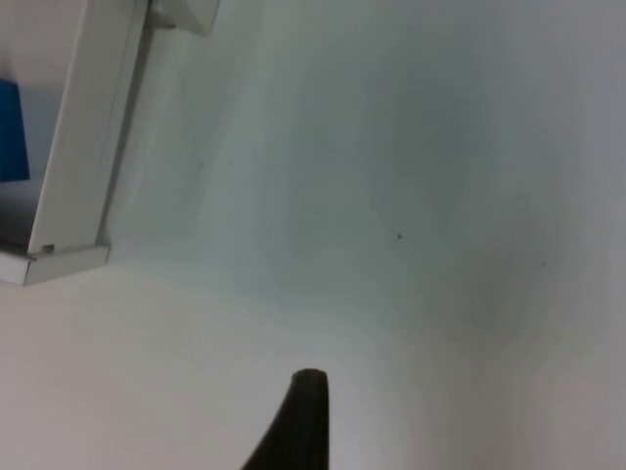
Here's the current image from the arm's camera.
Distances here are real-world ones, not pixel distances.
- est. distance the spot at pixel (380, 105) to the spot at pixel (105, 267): 17.1 centimetres.
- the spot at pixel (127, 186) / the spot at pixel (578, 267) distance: 23.8 centimetres.
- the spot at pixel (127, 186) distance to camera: 32.3 centimetres.
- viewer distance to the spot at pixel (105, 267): 32.2 centimetres.
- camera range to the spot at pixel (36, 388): 32.0 centimetres.
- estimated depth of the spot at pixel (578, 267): 30.2 centimetres.
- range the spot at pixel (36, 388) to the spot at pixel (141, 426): 6.0 centimetres.
